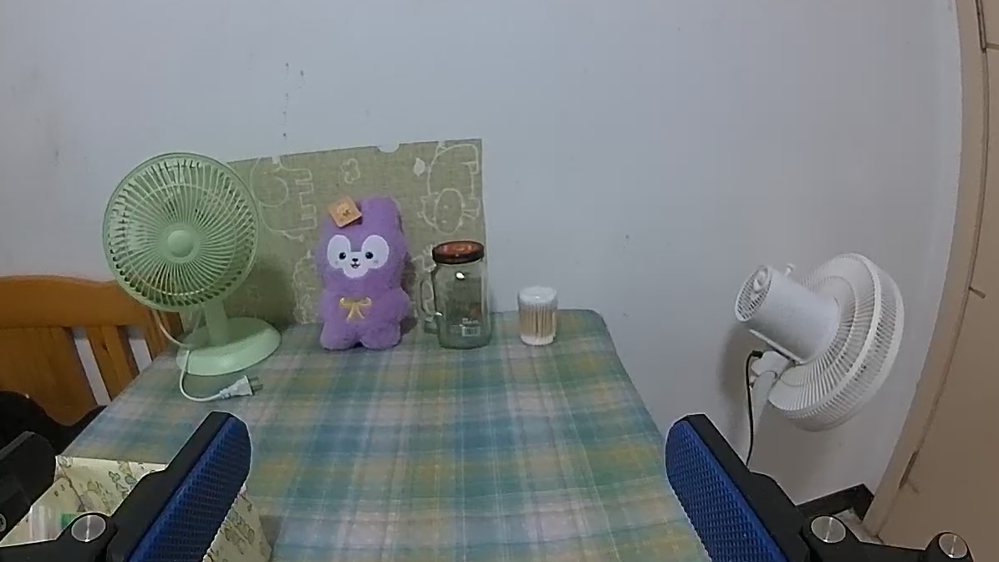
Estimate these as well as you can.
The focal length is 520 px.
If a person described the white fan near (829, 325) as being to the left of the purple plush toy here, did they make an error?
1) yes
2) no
1)

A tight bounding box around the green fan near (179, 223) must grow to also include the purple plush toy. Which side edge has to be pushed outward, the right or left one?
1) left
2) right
2)

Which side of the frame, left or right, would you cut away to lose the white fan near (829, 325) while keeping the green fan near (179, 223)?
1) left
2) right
2)

